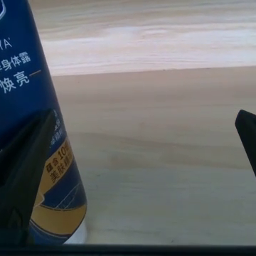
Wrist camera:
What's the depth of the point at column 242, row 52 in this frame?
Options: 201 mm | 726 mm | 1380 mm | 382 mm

382 mm

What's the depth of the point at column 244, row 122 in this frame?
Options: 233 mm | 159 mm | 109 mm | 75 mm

109 mm

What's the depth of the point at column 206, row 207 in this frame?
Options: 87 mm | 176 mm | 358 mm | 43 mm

176 mm

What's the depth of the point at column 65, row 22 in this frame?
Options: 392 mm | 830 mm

392 mm

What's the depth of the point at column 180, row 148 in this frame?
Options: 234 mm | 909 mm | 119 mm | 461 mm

234 mm

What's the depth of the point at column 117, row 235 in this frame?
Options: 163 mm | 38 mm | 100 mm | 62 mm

163 mm

